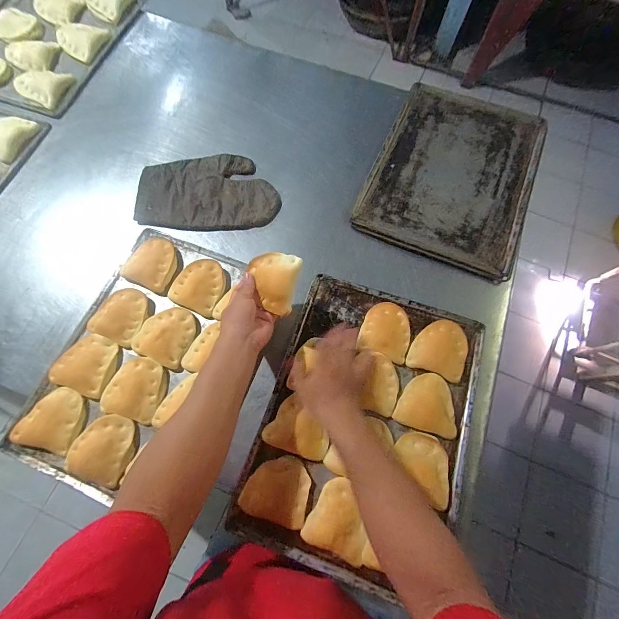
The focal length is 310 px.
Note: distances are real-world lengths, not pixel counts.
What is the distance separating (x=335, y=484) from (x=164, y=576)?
254mm

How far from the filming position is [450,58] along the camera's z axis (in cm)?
212.0

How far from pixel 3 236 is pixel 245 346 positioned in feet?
1.983

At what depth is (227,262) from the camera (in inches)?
24.43

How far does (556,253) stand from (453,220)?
1387 millimetres

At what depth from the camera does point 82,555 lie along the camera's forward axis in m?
0.263

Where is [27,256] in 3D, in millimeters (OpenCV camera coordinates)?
(-566, -107, 616)

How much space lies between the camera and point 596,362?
1323mm

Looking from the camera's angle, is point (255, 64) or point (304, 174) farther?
point (255, 64)

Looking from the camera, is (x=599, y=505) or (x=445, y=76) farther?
(x=445, y=76)

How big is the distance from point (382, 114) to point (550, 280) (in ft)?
4.541

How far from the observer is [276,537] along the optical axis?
46.7cm

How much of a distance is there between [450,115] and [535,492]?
4.956ft

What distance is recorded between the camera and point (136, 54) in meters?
0.786

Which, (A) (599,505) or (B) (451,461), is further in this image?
(A) (599,505)

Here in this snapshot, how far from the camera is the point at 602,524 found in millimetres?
1245

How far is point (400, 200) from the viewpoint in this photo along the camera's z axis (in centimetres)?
67.0

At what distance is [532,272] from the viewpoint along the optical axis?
1661mm

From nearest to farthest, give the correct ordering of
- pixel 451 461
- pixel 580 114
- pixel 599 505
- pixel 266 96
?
pixel 451 461
pixel 266 96
pixel 599 505
pixel 580 114

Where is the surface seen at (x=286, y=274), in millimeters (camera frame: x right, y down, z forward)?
(-34, -52, 460)

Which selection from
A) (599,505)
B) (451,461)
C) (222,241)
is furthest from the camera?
(599,505)

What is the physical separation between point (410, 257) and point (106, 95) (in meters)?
0.825

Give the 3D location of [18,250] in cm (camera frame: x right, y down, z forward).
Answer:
(-58.4, -11.9, 61.7)
